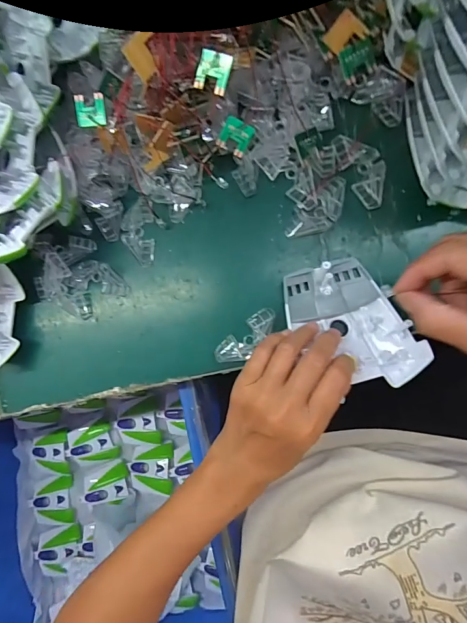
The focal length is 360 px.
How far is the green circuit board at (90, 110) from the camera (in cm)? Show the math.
Opposite edges: (94, 92), (99, 127)
Actual span: about 3.1 cm
Apparent span = sqrt((99 - 94)^2 + (127 - 92)^2) = 35 px
Distance = focal length * actual span / apparent span = 360 * 3.1 / 35 = 31.9 cm
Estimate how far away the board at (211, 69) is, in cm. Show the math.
Opposite edges: (226, 53), (214, 94)
Actual span: about 3.2 cm
Apparent span = sqrt((226 - 214)^2 + (94 - 53)^2) = 43 px
Distance = focal length * actual span / apparent span = 360 * 3.2 / 43 = 26.8 cm
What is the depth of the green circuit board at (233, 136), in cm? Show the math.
Opposite edges: (239, 118), (224, 149)
Actual span: about 2.9 cm
Apparent span = sqrt((239 - 224)^2 + (149 - 118)^2) = 34 px
Distance = focal length * actual span / apparent span = 360 * 2.9 / 34 = 30.7 cm
